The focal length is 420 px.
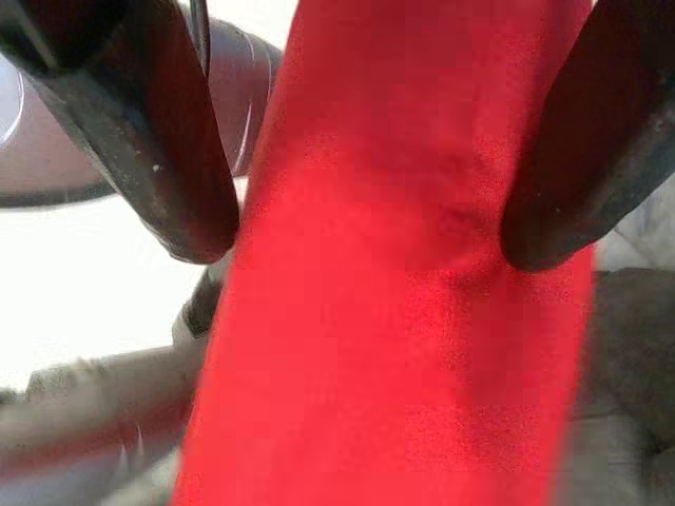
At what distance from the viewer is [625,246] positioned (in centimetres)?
69.8

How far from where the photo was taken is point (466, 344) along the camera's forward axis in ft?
0.29

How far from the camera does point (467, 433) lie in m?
0.09

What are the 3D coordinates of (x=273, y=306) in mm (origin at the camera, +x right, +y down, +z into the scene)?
(-13, 10, 84)

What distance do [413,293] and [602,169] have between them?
4.1cm

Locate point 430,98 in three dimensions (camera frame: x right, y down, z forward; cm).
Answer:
(1.9, -3.4, 8.8)

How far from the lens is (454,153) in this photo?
89 millimetres

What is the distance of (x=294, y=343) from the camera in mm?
85

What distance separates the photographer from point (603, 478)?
37.5 cm

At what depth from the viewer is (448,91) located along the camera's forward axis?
0.09m

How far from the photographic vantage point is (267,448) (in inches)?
3.34

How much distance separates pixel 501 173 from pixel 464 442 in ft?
0.19

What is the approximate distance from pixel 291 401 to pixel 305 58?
6.9 cm

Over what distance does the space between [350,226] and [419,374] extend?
0.03 metres

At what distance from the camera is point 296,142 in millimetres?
83

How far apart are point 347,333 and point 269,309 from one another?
17 mm

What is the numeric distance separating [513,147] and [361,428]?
0.224 ft

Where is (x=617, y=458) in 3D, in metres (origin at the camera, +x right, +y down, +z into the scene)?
(0.251, 0.182, 0.374)
